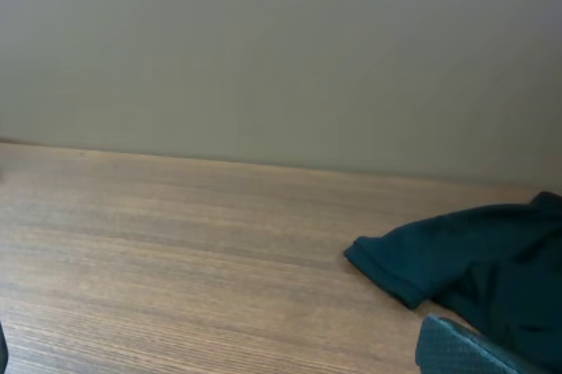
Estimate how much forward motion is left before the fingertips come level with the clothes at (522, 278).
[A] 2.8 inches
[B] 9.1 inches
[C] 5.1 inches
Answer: [B]
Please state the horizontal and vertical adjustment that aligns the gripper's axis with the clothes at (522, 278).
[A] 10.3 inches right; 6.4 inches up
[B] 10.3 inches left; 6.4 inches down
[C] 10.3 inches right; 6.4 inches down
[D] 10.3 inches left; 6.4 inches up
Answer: [C]
